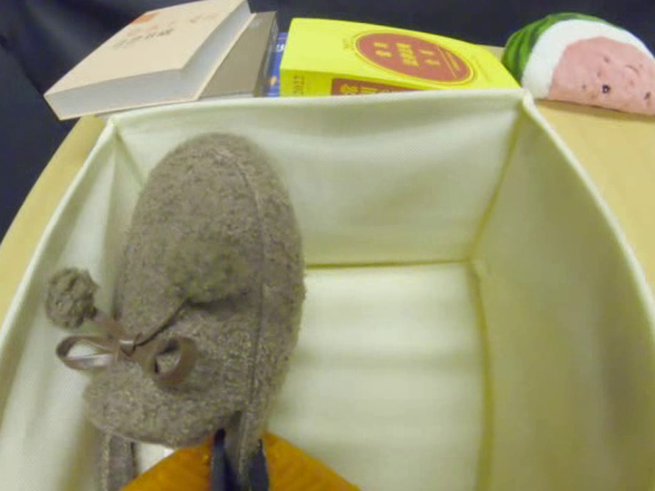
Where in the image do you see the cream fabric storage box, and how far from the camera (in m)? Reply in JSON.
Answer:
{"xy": [553, 327], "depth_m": 0.142}

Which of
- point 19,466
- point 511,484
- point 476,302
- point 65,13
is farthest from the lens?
point 65,13

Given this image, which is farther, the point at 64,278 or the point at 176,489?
the point at 64,278

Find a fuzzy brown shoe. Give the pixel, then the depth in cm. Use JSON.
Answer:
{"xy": [201, 292], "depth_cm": 12.3}

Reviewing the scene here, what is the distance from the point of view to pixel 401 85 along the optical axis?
0.333 m

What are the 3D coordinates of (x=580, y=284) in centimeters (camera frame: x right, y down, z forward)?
(9.6, 1.5, 12.2)

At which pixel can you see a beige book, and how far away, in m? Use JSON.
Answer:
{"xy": [155, 56], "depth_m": 0.294}

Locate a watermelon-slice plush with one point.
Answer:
(589,68)

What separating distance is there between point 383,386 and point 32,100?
2.843 feet

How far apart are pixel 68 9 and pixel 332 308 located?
30.91 inches

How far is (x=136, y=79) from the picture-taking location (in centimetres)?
27.2

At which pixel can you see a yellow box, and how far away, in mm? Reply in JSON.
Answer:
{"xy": [384, 61], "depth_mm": 354}

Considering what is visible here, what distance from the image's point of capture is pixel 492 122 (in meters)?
0.148

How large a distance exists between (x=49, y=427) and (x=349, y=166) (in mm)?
171

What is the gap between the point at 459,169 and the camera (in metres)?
0.173

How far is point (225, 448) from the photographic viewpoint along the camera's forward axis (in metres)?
0.104

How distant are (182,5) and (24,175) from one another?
0.540 meters

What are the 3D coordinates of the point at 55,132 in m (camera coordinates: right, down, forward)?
(-0.583, -0.301, 0.672)

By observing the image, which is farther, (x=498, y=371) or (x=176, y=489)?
(x=498, y=371)

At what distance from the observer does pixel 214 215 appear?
0.131 metres

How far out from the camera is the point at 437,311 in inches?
9.37

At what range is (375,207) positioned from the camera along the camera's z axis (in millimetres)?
195
